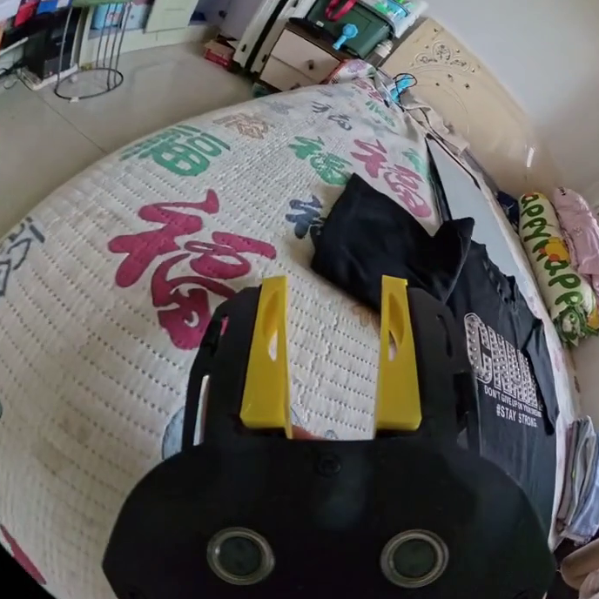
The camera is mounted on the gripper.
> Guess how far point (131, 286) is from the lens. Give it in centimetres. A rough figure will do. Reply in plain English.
The camera is 16 centimetres from point (131, 286).
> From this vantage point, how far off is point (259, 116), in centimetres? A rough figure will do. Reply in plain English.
Depth: 35 centimetres.
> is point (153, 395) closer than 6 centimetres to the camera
nope
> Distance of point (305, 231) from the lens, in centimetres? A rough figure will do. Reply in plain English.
26 centimetres from the camera.
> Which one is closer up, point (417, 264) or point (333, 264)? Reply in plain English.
It looks like point (333, 264) is nearer.
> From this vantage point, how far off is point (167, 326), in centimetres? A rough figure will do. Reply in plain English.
16 centimetres, roughly.
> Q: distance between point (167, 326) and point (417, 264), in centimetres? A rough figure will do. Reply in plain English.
Close to 30 centimetres.
